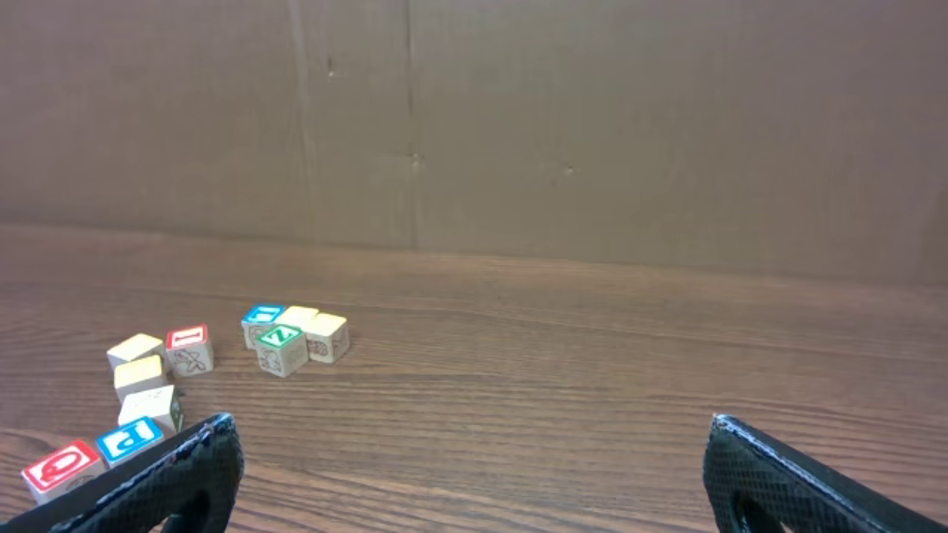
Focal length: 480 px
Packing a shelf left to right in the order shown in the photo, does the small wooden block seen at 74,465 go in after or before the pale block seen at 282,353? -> Before.
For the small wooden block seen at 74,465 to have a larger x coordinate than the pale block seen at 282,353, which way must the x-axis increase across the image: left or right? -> Left.
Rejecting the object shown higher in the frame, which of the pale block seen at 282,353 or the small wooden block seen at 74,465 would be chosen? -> The small wooden block.
